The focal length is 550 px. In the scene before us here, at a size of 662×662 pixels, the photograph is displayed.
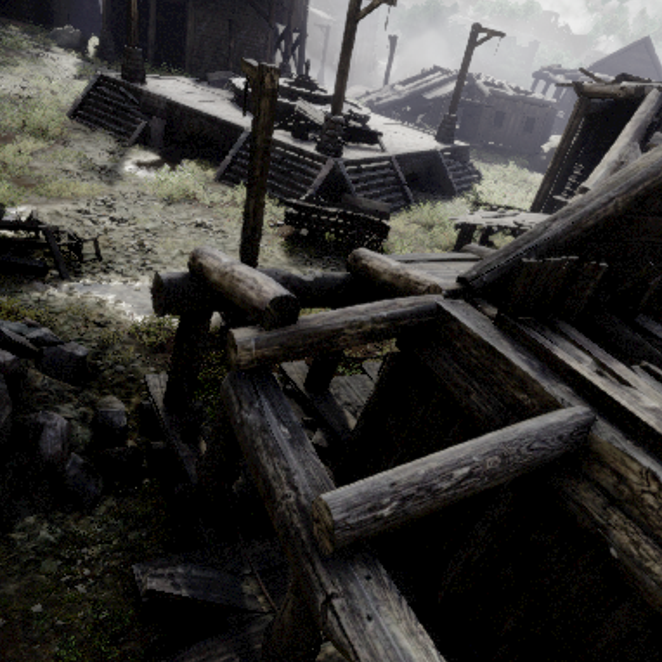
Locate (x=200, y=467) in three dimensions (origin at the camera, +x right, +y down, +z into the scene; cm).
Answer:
(-152, 160, 631)

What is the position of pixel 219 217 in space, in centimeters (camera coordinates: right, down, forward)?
(-334, -327, 1745)

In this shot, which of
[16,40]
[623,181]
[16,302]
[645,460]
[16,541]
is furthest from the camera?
[16,40]

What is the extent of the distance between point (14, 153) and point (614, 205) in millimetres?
18317

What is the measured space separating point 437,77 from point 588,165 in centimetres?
2264

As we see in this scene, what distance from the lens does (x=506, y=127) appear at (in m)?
39.1

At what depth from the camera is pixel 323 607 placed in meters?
3.66

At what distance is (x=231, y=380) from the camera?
5.54 meters

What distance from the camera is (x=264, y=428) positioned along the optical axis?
4.93 meters

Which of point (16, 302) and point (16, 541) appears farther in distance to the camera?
point (16, 302)

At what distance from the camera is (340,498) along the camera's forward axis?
3.77 m

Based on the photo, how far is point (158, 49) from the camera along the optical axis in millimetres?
42354

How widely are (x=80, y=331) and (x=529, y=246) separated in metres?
8.07

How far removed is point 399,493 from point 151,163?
64.3 feet

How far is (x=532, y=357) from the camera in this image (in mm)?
5324

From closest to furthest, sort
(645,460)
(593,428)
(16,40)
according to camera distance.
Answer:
(645,460) → (593,428) → (16,40)

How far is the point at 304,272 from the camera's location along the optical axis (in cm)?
1505

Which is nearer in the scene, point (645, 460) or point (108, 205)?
point (645, 460)

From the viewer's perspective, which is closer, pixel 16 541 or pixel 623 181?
pixel 16 541

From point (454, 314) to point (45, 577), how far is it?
206 inches

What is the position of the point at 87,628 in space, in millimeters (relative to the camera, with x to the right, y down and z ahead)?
(-2412, 2940, 5145)

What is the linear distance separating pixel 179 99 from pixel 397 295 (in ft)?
64.5

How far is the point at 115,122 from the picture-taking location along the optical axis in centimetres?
2348
